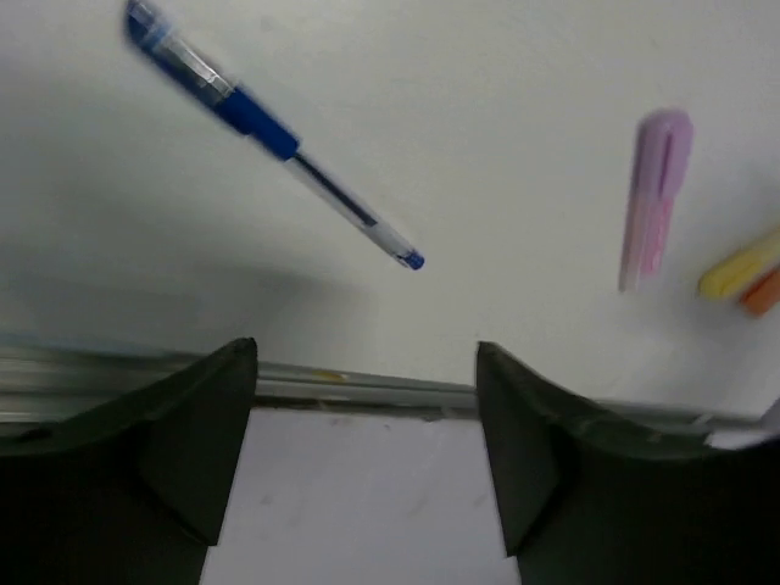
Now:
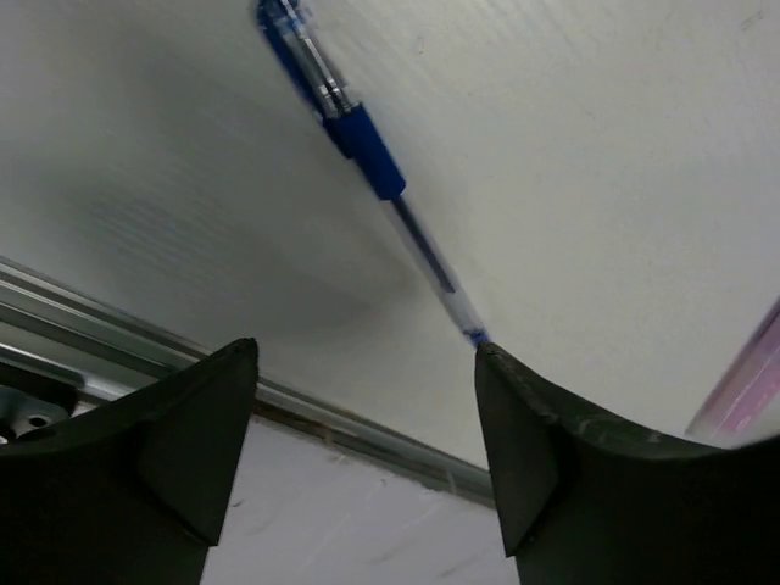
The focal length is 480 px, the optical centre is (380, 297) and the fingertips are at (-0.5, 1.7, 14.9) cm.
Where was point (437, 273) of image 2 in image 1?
[356, 212]
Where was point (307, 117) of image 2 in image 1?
[200, 109]
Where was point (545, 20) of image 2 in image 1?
out of view
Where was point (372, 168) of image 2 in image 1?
[267, 136]
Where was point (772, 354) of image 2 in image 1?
[650, 192]
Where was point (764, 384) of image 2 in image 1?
[656, 217]
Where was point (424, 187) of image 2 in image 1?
[317, 139]
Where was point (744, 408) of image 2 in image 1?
[651, 246]
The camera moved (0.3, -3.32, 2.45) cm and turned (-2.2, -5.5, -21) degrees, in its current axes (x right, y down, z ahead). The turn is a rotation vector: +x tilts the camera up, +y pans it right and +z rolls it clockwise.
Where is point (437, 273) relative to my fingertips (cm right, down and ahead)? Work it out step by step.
Match in image 1: (356, 212)
Lens distortion: small
Corrected for the turn = (356, 212) rotated by (2.2, 5.5, 21) degrees = (437, 198)
Disparity in y = 198 − 273 = -75 px
Pixels from centre = 198 − 297 = -99 px
Depth = (focal length × move down − pixels from centre × move ahead) / disparity = (480 × (-3.32) − (-99) × 2.45) / (-75) = (-1593.6 − (-242.55)) / (-75) = -1351.05 / (-75) = 18.0 cm
Right of the camera = (x − centre x) × depth / focal length = (437 − 380) × 18.0 / 480 = 2.1 cm
Down from the camera = (y − centre y) × depth / focal length = (273 − 297) × 18.0 / 480 = -0.9 cm
Offset = (right, down, depth) − fingertips = (2.1, -0.9, 18.0) − (-0.5, 1.7, 14.9) = (2.6, -2.6, 3.1) cm
Between the fingers? no
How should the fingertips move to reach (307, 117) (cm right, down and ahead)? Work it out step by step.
Match in image 1: (200, 109)
Lens distortion: small
Corrected for the turn = (200, 109) rotated by (2.2, 5.5, 21) degrees = (328, 49)
Disparity in y = 49 − 117 = -68 px
Pixels from centre = 49 − 297 = -248 px
Depth = (focal length × move down − pixels from centre × move ahead) / disparity = (480 × (-3.32) − (-248) × 2.45) / (-68) = (-1593.6 − (-607.6)) / (-68) = -986 / (-68) = 14.5 cm
Right of the camera = (x − centre x) × depth / focal length = (307 − 380) × 14.5 / 480 = -2.2 cm
Down from the camera = (y − centre y) × depth / focal length = (117 − 297) × 14.5 / 480 = -5.4 cm
Offset = (right, down, depth) − fingertips = (-2.2, -5.4, 14.5) − (-0.5, 1.7, 14.9) = (-1.7, -7.1, -0.4) cm
Between the fingers? no
